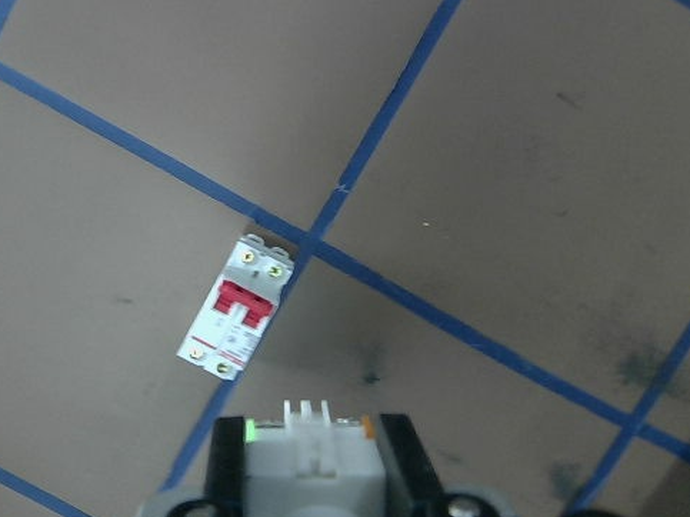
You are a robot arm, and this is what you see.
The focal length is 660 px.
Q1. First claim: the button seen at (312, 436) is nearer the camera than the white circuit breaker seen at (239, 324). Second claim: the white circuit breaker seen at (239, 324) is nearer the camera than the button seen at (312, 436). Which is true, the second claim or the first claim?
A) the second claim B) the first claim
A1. B)

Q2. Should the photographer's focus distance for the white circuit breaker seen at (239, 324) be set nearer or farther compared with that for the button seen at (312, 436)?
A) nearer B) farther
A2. B)

